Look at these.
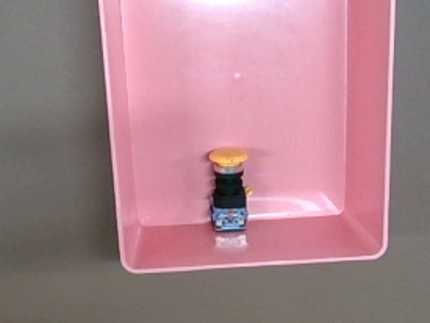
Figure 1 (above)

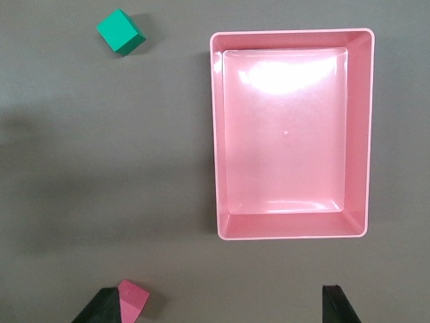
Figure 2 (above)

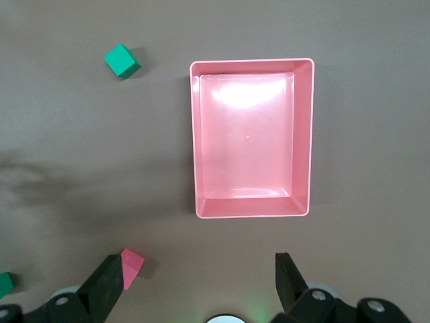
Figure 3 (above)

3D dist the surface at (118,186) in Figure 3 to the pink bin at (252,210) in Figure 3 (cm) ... 34
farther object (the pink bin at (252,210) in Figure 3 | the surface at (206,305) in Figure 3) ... surface at (206,305) in Figure 3
